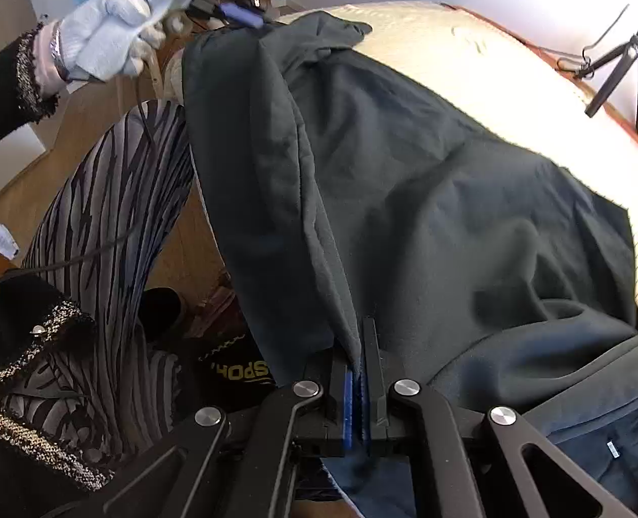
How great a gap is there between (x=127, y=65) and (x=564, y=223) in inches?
15.63

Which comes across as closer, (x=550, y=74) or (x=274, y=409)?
(x=274, y=409)

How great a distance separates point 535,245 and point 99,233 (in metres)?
0.358

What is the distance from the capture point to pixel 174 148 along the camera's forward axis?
0.929 feet

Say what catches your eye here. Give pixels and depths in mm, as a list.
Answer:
- dark pants [449,211]: 190 mm

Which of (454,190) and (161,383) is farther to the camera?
(161,383)

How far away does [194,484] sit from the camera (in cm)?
4.6

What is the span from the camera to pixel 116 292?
0.867 ft

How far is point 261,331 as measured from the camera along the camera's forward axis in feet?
0.561

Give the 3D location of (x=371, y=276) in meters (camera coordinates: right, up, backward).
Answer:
(0.030, -0.010, -0.180)

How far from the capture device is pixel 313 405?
0.075m

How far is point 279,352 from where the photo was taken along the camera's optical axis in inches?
6.51

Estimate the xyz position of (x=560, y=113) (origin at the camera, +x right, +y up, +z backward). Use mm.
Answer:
(304, 186, -278)

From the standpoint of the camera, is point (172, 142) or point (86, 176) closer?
point (86, 176)

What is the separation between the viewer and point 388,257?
0.181m

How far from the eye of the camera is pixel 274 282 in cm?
18.0

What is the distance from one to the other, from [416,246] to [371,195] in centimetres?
5.4

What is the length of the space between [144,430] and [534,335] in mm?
344
